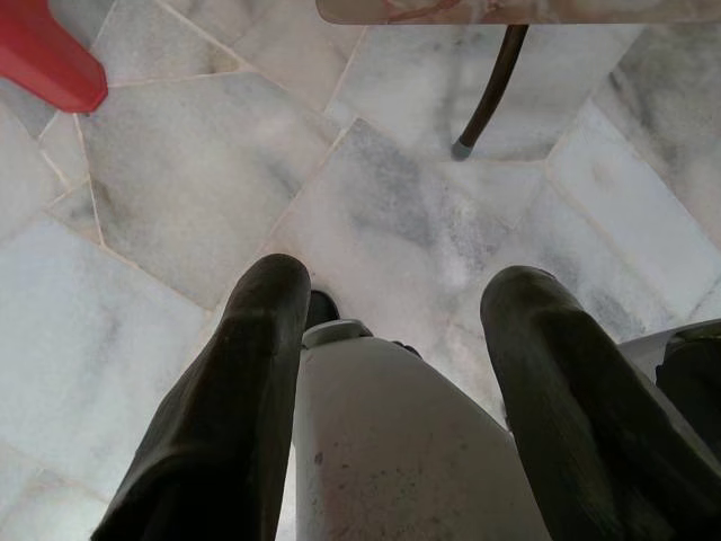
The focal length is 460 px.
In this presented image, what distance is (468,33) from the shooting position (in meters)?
0.66

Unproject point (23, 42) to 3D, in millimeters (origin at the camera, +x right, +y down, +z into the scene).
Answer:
(-349, -236, 476)

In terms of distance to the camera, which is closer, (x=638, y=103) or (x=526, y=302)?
(x=526, y=302)

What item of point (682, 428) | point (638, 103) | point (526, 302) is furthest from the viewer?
point (638, 103)

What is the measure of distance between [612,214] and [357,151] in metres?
0.39

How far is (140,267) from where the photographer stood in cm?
61.6

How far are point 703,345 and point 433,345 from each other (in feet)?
1.23

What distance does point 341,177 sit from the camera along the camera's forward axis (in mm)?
641

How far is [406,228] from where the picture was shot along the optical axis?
2.120ft

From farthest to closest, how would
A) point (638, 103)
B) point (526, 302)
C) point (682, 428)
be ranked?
1. point (638, 103)
2. point (526, 302)
3. point (682, 428)

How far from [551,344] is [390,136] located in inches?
23.89

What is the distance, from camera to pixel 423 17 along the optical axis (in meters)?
0.36

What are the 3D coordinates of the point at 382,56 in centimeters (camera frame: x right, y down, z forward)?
(3.0, -30.1, 64.6)

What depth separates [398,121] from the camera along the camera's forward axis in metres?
0.65

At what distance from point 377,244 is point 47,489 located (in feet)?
1.79

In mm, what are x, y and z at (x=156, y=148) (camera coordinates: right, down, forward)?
(-278, -165, 622)

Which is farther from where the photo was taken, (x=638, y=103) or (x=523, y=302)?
(x=638, y=103)

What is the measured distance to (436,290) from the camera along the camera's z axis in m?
0.65

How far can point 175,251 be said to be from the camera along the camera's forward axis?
2.030ft

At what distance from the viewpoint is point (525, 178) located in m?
0.67

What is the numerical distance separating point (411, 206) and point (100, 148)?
0.43 m

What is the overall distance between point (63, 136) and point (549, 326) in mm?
709

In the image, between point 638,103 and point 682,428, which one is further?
point 638,103
